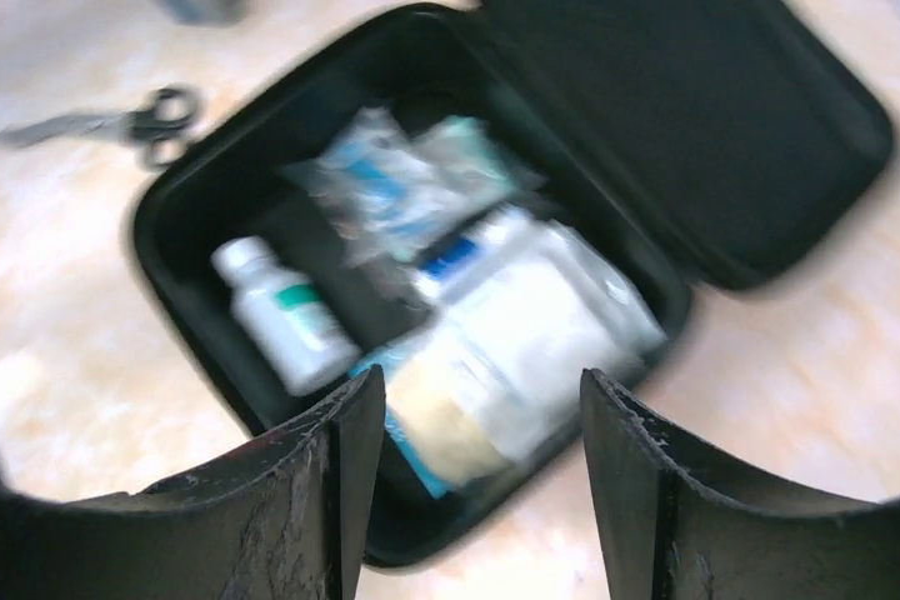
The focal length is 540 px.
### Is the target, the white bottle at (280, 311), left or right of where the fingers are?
left

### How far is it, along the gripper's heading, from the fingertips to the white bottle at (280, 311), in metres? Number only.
0.120

